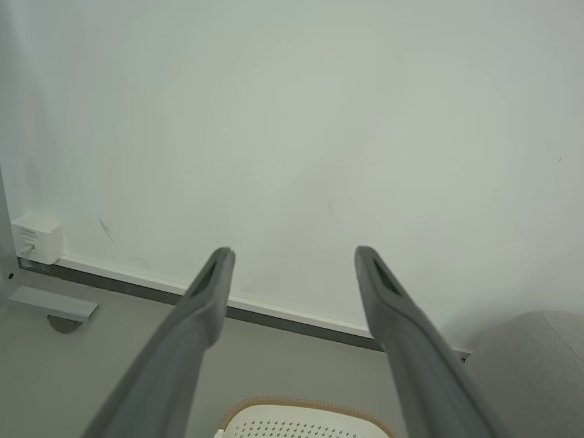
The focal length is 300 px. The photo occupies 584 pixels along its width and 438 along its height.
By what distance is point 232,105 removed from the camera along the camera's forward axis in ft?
1.778

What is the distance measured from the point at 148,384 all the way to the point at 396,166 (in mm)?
593

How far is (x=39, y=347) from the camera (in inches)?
21.39

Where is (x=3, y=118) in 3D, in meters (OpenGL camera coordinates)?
(-0.566, 0.198, -0.553)

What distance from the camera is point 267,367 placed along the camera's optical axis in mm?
660

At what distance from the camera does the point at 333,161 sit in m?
0.583

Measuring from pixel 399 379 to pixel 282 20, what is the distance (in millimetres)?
552

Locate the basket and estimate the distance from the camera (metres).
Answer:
(302, 420), 0.463 metres

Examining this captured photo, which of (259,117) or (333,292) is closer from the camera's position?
(259,117)

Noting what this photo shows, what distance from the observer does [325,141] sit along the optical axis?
1.861 feet

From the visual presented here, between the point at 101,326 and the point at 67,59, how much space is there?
20.97 inches

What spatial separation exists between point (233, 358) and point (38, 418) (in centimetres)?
35.8

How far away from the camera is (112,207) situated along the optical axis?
630 mm

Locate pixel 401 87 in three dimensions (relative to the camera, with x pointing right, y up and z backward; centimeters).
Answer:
(19.2, 23.0, -52.6)

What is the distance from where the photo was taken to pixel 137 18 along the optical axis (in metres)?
0.486

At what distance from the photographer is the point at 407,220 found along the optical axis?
25.00 inches

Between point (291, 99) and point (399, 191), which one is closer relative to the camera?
point (291, 99)
